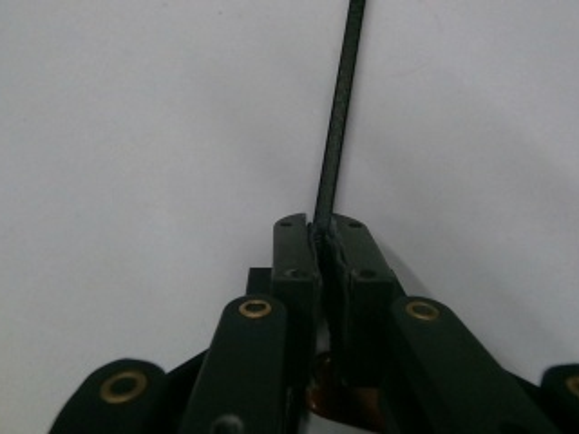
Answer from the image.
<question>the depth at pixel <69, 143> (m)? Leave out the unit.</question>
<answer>0.129</answer>
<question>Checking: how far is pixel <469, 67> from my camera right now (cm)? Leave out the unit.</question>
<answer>12.9</answer>
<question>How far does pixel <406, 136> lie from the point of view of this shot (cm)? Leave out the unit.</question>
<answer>12.2</answer>
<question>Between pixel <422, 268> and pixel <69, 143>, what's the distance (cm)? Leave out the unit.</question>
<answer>11.9</answer>
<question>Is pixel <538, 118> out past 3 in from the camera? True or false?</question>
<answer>true</answer>
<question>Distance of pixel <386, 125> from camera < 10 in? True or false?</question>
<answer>true</answer>
